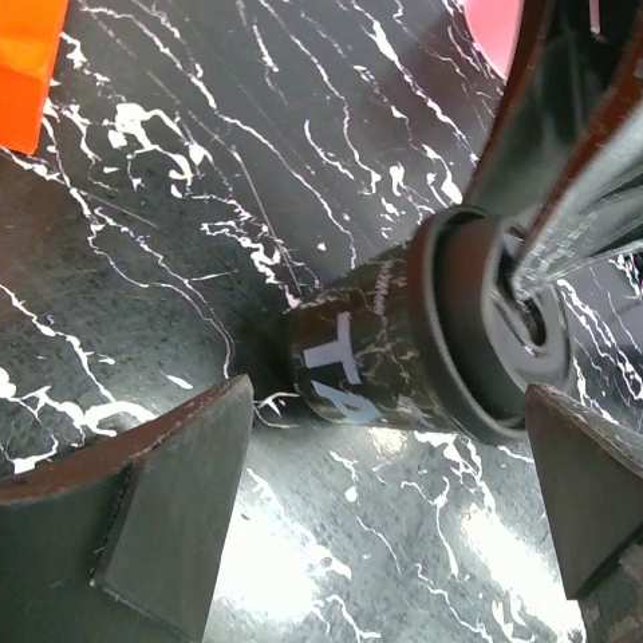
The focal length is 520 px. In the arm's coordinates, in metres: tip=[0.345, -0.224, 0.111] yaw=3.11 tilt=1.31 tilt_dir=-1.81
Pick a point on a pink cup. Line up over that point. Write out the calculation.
Pink cup: pixel (493, 20)
Where the gripper would land: (245, 437)
Offset right in the image ≈ 0.151 m
Offset up in the image ≈ 0.340 m
Image right, in the arm's axes = (cos(yaw), sin(yaw)) = (cos(3.11), sin(3.11)) = (-1.000, 0.032)
Image up, in the arm's axes = (-sin(yaw), cos(yaw)) = (-0.032, -1.000)
Move = offset right × image right + offset up × image up = 0.151 × (-1.000, 0.032) + 0.340 × (-0.032, -1.000) = (-0.162, -0.335) m
Target = tip + move = (0.345, -0.224) + (-0.162, -0.335) = (0.183, -0.559) m
Distance to move = √((-0.162)² + (-0.335)²) = 0.372 m
Lined up before the move (within 0.02 m)? 0.372 ≥ 0.02, so no
